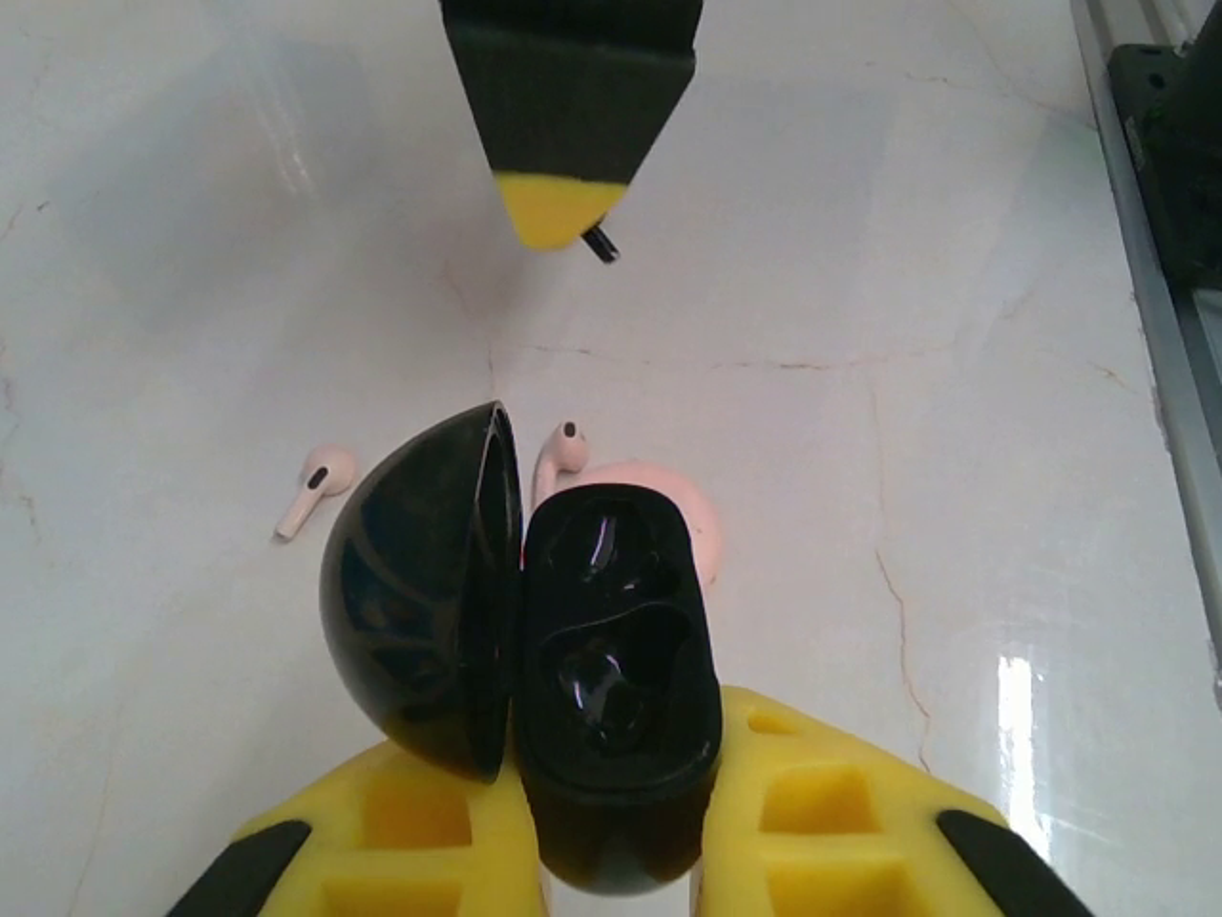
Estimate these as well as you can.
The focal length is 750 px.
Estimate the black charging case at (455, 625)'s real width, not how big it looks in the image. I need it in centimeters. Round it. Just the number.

4

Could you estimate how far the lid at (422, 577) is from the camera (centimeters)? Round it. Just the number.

7

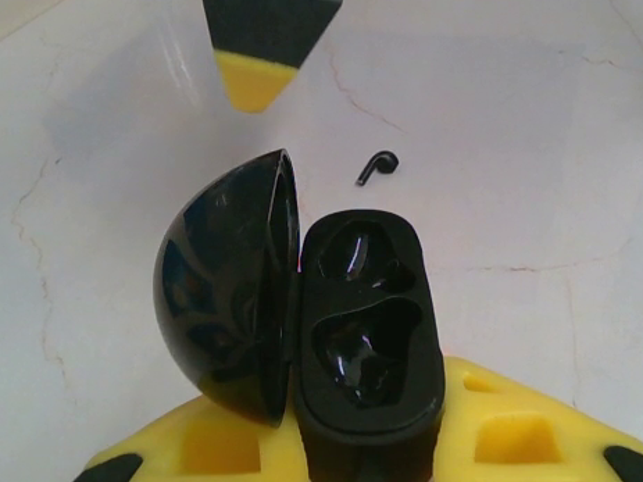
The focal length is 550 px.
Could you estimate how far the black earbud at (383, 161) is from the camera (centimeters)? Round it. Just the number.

38

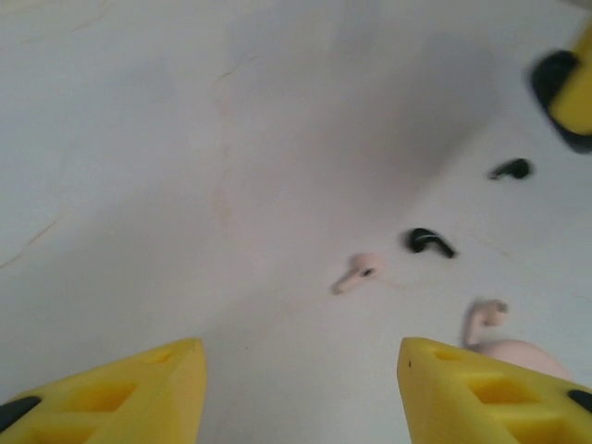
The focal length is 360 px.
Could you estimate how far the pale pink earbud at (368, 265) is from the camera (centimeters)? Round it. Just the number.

22

